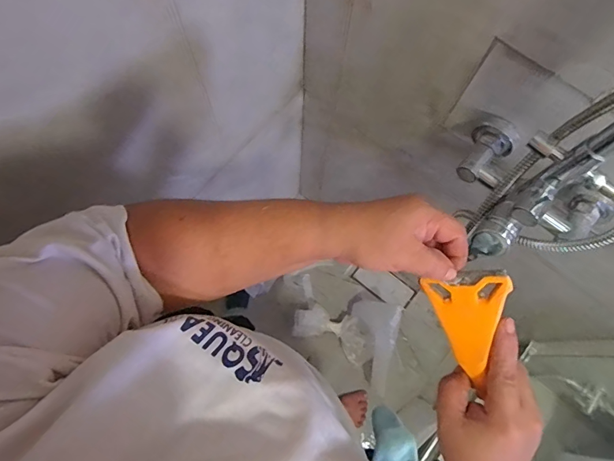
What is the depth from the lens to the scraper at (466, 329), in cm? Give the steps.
Opposite edges: (475, 270), (476, 388)
Physical size across the line of sight ≈ 8.2 cm
Size in the image = sqrt((476 - 475)^2 + (388 - 270)^2) = 118 px
Focal length ≈ 410 px
Depth = focal length * physical size / size in the image = 410 * 8.2 / 118 = 28.5 cm
